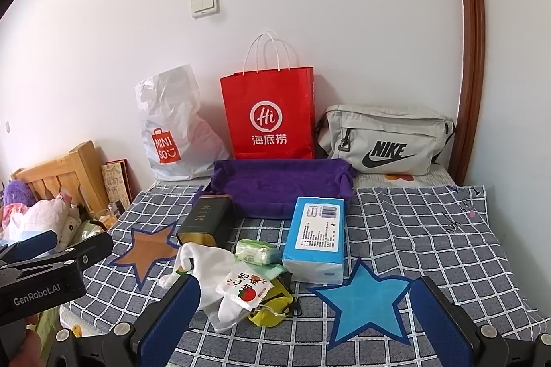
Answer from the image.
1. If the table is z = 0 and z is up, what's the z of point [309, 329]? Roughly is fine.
0 mm
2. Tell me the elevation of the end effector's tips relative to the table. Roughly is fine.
217 mm
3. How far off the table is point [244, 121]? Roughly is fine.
141 mm
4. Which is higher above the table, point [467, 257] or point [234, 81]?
Point [234, 81]
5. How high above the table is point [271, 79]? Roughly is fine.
251 mm
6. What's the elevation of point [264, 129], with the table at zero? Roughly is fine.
117 mm
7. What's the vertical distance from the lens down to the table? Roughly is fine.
323 mm
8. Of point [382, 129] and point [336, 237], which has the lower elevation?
Point [336, 237]
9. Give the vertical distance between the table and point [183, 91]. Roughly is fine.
258 mm
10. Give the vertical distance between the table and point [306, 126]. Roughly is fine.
119 mm
